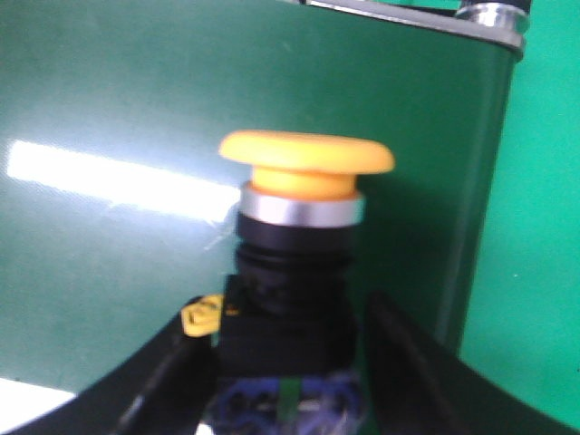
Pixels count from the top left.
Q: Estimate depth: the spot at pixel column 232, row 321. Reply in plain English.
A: Measured from the camera, the spot at pixel column 232, row 321 is 93 mm away.
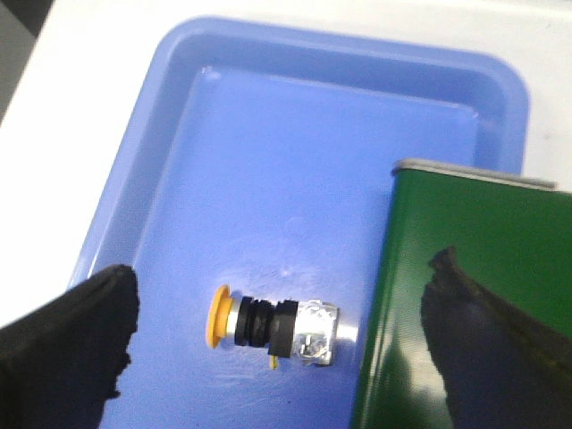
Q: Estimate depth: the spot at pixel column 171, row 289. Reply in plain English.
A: Measured from the camera, the spot at pixel column 171, row 289 is 296 mm away.
